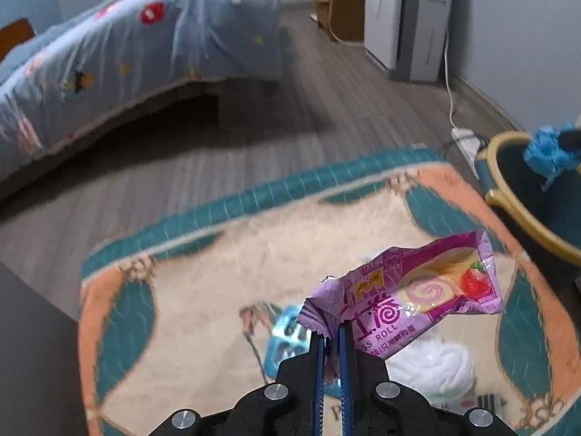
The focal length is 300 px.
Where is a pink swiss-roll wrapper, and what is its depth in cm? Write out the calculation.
Pixel: (399, 294)
Opposite edges: (382, 253), (416, 336)
Span in the image = √((416 - 382)² + (336 - 253)²) = 90 px
Physical span ≈ 4.1 cm
Distance = focal length × physical span / span in the image = 300 × 4.1 / 90 = 13.7 cm
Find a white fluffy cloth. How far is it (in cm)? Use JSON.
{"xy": [434, 367], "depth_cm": 22.4}
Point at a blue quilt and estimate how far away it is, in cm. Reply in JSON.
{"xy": [191, 24], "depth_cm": 53.7}
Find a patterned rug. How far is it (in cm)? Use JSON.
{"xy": [191, 305], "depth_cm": 27.3}
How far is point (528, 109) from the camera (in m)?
0.71
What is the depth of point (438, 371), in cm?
22.0
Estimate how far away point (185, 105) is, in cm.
96.9
